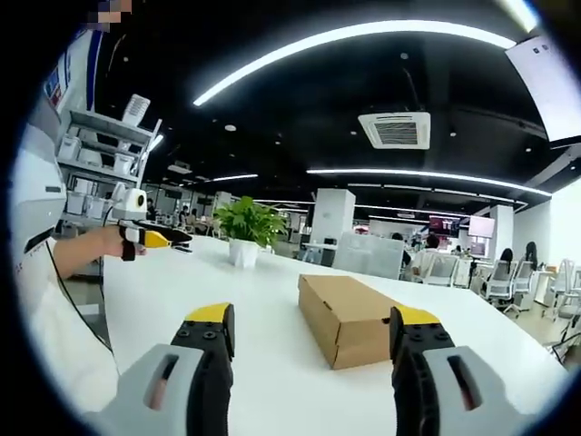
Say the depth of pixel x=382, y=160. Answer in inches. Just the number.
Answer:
138.5
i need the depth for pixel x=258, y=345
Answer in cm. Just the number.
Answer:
27.3
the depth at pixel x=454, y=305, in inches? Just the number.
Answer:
20.3
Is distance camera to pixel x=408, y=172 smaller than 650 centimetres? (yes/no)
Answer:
Yes
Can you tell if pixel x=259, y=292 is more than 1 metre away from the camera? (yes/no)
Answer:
No
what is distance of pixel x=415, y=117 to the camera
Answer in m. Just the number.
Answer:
1.790
